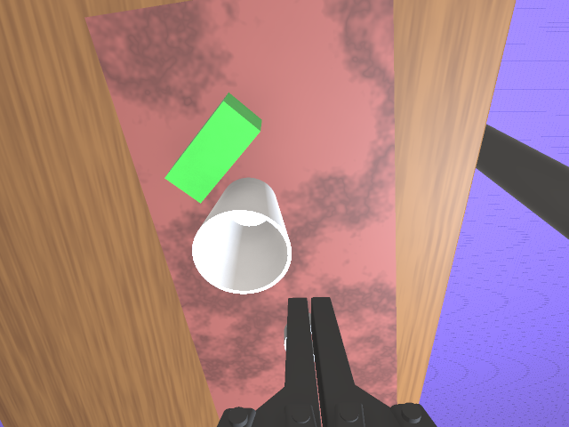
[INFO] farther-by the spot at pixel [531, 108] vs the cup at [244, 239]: 32.5 in
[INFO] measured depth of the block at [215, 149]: 12.3 in
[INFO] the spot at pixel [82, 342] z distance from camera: 17.9 in
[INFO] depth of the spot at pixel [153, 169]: 14.1 in
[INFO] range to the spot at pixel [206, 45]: 12.3 in
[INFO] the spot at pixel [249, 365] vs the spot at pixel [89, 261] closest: the spot at pixel [89, 261]
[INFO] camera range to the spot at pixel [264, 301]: 17.0 in
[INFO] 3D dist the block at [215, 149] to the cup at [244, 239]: 3.7 in
